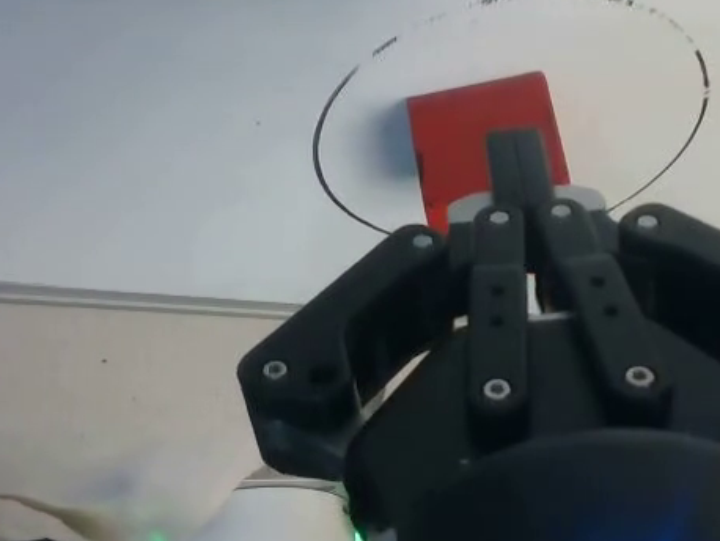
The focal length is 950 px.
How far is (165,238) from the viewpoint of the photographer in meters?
0.413

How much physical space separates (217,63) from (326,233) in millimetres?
111

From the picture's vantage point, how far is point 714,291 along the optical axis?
17.4cm

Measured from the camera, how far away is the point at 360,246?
43.0 centimetres

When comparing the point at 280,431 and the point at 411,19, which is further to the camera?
the point at 411,19

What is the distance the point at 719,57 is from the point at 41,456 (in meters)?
0.488

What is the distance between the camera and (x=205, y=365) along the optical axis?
0.535 meters

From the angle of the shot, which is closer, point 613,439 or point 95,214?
point 613,439

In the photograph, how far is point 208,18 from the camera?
309 mm

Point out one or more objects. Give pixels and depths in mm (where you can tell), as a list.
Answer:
- circle [338, 107]: 348 mm
- red cube [486, 145]

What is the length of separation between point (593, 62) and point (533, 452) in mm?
247

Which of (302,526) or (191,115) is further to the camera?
(302,526)

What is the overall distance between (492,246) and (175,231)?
10.01 inches

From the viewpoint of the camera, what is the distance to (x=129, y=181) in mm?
378

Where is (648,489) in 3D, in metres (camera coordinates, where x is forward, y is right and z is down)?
(0.110, 0.034, 0.026)

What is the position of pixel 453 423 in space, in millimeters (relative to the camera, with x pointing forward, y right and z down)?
(141, 14, 23)

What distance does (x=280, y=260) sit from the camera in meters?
0.435

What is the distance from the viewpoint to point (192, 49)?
320mm
